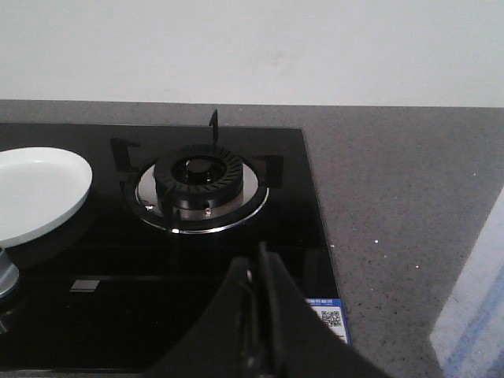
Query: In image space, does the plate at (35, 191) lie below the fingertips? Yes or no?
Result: no
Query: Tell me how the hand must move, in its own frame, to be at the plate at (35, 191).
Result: left: 10.4 inches / down: 4.3 inches / forward: 13.4 inches
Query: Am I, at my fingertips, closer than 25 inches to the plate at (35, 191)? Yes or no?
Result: yes
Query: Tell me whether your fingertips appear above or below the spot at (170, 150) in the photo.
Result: below
